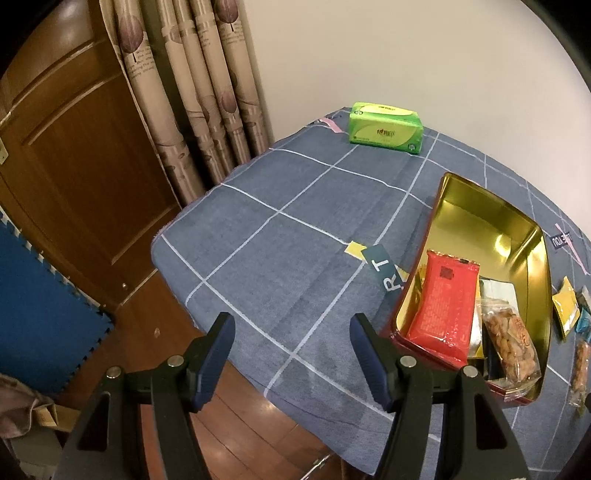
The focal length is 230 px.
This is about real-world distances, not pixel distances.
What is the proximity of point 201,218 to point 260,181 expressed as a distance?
0.339 ft

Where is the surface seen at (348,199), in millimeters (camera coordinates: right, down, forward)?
(74, -71, 280)

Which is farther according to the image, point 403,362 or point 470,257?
point 470,257

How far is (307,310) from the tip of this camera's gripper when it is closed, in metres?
0.07

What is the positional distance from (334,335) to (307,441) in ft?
1.84

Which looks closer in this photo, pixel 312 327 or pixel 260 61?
pixel 312 327

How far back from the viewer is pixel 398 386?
0.06 metres

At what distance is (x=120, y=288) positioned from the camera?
79.2 centimetres

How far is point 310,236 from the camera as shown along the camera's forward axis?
252 mm

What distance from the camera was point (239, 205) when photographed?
30.0 cm

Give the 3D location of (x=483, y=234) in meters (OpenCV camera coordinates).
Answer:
(0.255, -0.027, 0.221)

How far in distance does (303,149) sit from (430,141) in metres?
0.27

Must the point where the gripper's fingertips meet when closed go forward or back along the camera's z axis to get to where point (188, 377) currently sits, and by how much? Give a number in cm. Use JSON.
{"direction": "back", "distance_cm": 6.6}

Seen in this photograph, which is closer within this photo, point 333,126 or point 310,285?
point 310,285

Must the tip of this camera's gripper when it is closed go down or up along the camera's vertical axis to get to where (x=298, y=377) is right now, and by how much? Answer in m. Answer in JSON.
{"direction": "down", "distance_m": 0.065}

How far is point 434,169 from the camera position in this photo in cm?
30.7

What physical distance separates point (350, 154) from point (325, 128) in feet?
0.40

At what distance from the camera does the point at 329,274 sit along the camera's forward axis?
22.0 cm

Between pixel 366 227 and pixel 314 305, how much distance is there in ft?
0.36

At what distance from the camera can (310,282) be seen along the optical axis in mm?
218

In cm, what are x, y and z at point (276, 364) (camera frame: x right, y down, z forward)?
(-1.3, 9.2, 17.4)

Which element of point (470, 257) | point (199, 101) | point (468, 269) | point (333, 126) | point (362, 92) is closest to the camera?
point (468, 269)

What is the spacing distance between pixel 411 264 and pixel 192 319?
23.8 cm

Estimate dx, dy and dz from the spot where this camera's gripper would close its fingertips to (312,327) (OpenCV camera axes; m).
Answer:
(0.018, 0.029, 0.059)

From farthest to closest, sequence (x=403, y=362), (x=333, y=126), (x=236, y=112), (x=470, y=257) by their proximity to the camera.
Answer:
(x=236, y=112), (x=333, y=126), (x=470, y=257), (x=403, y=362)

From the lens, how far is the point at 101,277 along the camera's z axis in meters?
0.69

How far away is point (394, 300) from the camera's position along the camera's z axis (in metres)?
0.19
